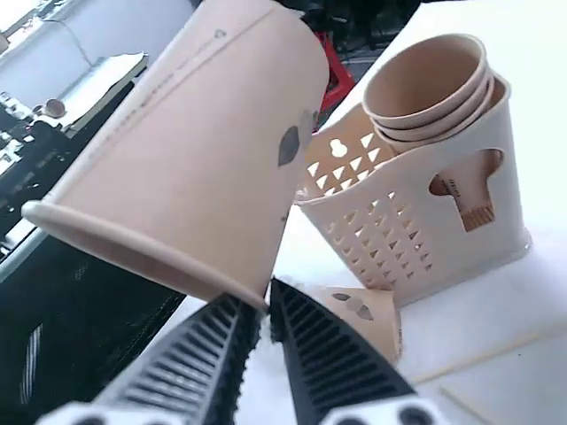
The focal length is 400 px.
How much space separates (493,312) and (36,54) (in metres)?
2.038

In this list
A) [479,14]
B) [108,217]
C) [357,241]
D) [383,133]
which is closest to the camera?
[108,217]

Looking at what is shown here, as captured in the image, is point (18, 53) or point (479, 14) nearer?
point (479, 14)

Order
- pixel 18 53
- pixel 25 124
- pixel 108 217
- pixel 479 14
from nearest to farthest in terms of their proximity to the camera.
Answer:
pixel 108 217 < pixel 479 14 < pixel 25 124 < pixel 18 53

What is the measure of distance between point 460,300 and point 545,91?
0.825 feet

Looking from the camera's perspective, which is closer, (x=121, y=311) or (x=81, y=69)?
(x=121, y=311)

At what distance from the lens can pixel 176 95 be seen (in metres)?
0.128

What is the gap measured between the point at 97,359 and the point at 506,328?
57.5 centimetres

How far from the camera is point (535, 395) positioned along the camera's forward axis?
0.862 ft

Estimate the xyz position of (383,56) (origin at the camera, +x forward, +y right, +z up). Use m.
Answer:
(0.630, 0.155, 0.247)

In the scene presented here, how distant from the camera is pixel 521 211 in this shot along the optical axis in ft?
0.982

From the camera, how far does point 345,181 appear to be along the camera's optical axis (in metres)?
0.330

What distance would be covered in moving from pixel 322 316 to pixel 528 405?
21.9 cm

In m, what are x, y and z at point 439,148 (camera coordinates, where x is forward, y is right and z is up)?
(0.238, 0.092, 0.039)

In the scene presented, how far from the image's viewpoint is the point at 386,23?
2266 millimetres

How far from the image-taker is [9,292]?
404 mm

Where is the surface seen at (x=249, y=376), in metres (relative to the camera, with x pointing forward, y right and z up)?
(0.386, -0.034, -0.158)

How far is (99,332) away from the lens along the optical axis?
587 millimetres

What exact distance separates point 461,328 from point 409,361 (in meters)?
0.047

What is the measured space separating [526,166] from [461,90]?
20.3cm

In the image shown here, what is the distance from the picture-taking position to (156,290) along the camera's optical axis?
24.46 inches

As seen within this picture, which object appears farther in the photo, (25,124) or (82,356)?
(25,124)

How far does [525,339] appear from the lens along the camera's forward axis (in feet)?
0.938
